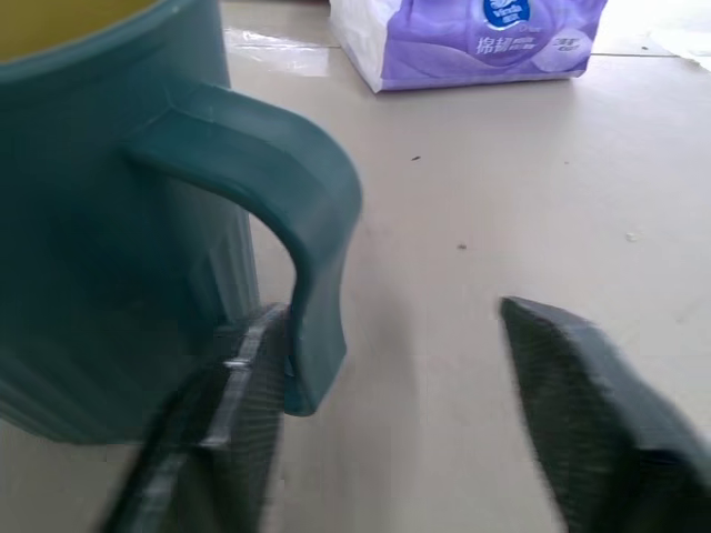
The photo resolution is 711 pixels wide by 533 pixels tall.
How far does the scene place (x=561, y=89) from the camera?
0.869 feet

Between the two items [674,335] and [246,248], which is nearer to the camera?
[246,248]

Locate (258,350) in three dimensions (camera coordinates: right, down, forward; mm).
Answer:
(-15, 14, 74)

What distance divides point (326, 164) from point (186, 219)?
0.026m

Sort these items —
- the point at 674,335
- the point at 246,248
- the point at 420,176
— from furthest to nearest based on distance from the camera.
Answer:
the point at 420,176
the point at 674,335
the point at 246,248

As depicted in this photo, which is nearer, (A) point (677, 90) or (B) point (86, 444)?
(B) point (86, 444)

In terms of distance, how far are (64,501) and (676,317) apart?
0.183m

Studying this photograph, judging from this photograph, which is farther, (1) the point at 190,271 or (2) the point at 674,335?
(2) the point at 674,335

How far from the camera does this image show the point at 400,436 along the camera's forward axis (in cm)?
11.0

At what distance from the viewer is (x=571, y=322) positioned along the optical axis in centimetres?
7.8

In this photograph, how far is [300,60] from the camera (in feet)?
0.855

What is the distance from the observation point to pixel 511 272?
15.2 centimetres

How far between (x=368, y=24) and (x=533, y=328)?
20.6 centimetres

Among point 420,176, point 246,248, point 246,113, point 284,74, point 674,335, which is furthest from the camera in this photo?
point 284,74

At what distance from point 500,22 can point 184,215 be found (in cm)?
22.8

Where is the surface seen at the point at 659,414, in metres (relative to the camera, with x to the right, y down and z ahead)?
(0.043, 0.021, 0.060)

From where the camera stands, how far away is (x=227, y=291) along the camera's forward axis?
9.4 centimetres

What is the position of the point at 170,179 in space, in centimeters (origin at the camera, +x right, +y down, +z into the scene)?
(-2.8, -1.4, 6.8)

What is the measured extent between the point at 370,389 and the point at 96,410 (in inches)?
2.58

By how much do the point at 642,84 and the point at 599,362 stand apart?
28.9 centimetres

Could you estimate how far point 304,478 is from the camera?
0.103 metres

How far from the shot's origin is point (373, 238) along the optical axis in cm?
15.8

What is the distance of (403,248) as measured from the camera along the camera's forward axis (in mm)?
155
